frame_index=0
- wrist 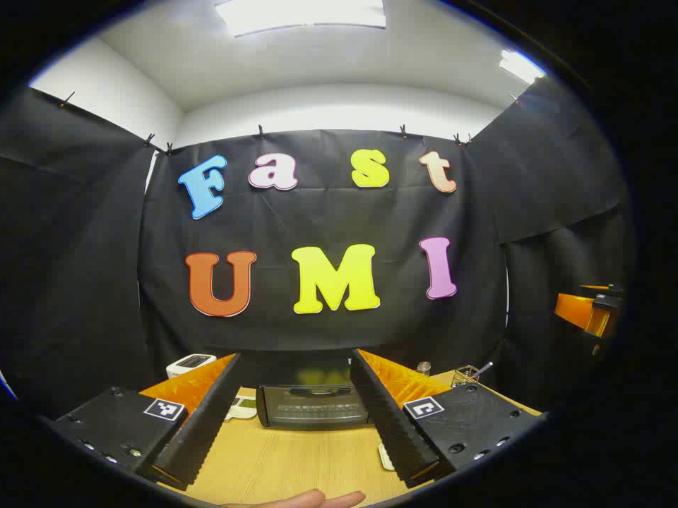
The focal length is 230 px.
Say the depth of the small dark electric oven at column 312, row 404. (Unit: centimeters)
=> 42.0 centimeters
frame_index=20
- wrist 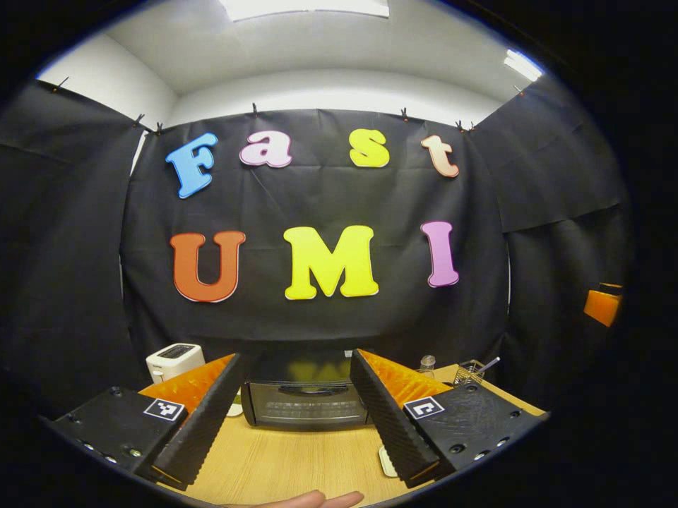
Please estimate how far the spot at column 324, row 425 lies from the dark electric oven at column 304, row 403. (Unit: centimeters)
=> 9.0 centimeters
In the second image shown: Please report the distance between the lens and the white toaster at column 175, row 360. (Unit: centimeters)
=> 42.7 centimeters
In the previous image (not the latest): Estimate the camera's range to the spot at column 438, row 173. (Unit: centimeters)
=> 98.2 centimeters
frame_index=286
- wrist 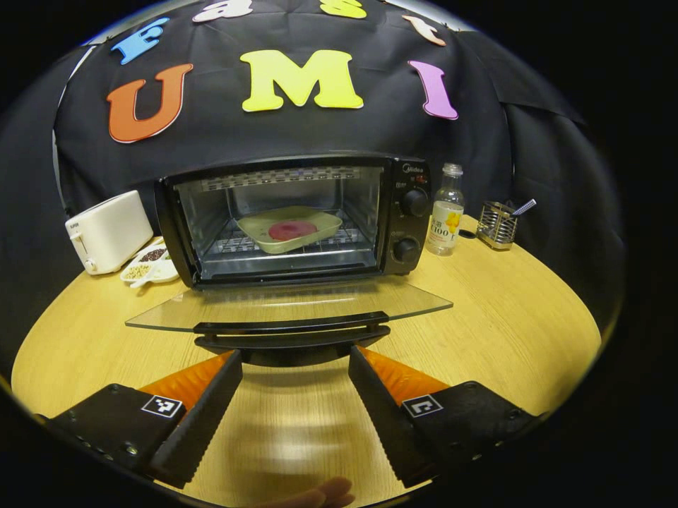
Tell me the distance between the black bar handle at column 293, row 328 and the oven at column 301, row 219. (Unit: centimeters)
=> 26.2 centimeters
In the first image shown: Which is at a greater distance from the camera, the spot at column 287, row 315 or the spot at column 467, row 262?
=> the spot at column 467, row 262
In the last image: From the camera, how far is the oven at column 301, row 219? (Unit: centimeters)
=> 36.3 centimeters
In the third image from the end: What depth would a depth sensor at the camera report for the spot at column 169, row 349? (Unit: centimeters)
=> 67.7 centimeters
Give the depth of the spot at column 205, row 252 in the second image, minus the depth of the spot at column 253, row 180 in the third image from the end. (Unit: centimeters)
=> -17.3 centimeters
